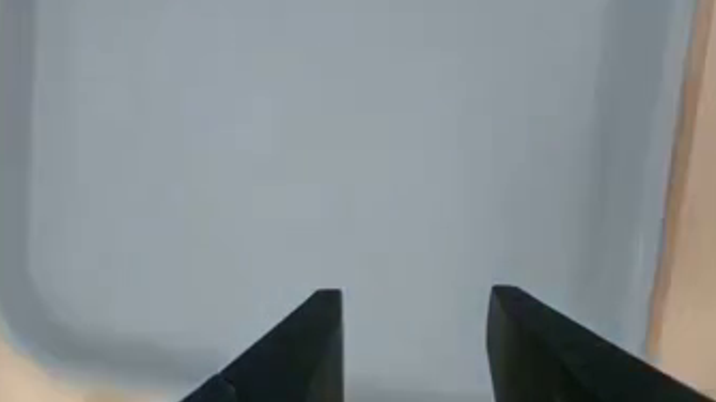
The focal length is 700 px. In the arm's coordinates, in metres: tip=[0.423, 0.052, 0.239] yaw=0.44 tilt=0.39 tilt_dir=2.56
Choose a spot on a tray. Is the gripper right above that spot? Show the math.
Tray: at (338, 7)
Where the gripper would land: (485, 230)
Offset right in the picture ≈ -0.072 m
Offset up in the picture ≈ 0.111 m
Picture right, in the arm's axes = (cos(yaw), sin(yaw)) = (cos(0.44), sin(0.44)) = (0.905, 0.426)
Picture up, in the arm's axes = (-sin(yaw), cos(yaw)) = (-0.426, 0.905)
Move = offset right × picture right + offset up × picture up = -0.072 × (0.905, 0.426) + 0.111 × (-0.426, 0.905) = (-0.112, 0.070) m
Goal = tip + move = (0.423, 0.052) + (-0.112, 0.070) = (0.311, 0.122) m
Distance to move = √((-0.112)² + 0.070²) = 0.132 m
Lined up (within 0.02 m)? 0.132 ≥ 0.02, so no
